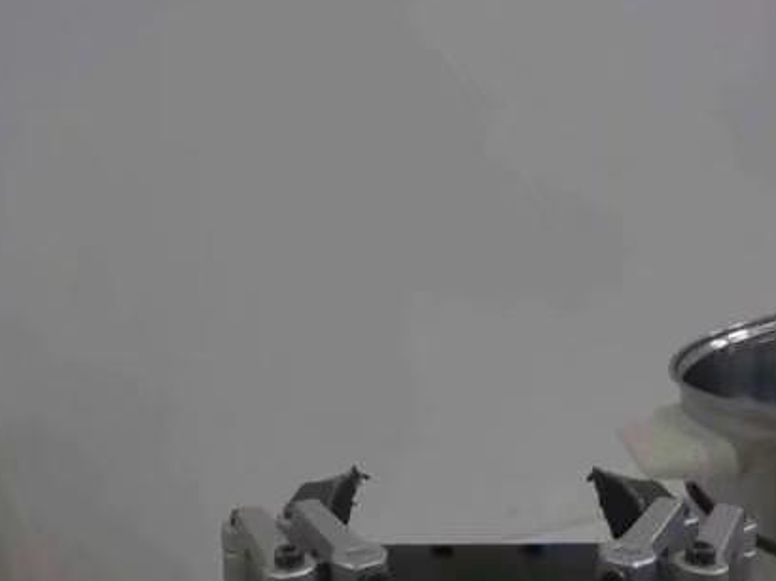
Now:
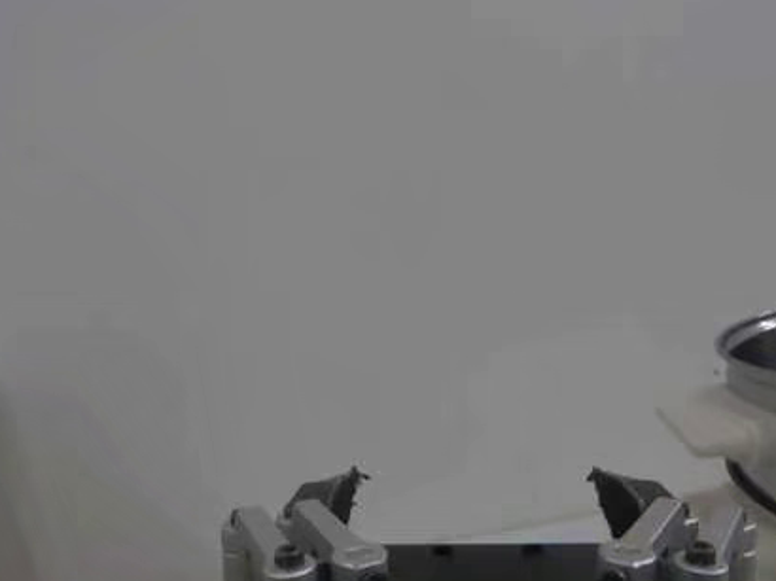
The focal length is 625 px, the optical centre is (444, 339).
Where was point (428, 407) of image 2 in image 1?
[406, 427]
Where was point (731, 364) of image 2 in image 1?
[683, 387]
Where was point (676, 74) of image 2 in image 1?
[630, 97]
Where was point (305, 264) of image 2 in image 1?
[280, 293]
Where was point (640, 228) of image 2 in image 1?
[603, 245]
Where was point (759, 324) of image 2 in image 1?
[711, 343]
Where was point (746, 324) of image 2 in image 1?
[698, 344]
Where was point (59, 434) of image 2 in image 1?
[42, 471]
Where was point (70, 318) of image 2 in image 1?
[49, 357]
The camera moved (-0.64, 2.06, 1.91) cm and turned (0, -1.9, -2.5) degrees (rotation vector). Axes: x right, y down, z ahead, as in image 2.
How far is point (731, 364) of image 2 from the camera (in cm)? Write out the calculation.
Match in image 1: (683, 387)
Lens distortion: small
Without the rotation = (683, 387) rotated by (0, 1.9, 2.5) degrees = (705, 399)
Parallax in y = 399 - 364 = 35 px
Pixels from centre = 399 - 339 = 60 px
Depth = (focal length * move down - pixels from centre * move ahead) / parallax = (625 * 2.06 - 60 * 1.91) / 35 = (1287.5 - 114.6) / 35 = 1172.9 / 35 = 33.5 cm
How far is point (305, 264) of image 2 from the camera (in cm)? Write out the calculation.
Match in image 1: (280, 293)
Lens distortion: small
Without the rotation = (280, 293) rotated by (0, 1.9, 2.5) degrees = (304, 287)
Parallax in y = 287 - 264 = 23 px
Pixels from centre = 287 - 339 = -52 px
Depth = (focal length * move down - pixels from centre * move ahead) / parallax = (625 * 2.06 - (-52) * 1.91) / 23 = (1287.5 - (-99.32)) / 23 = 1386.82 / 23 = 60.3 cm
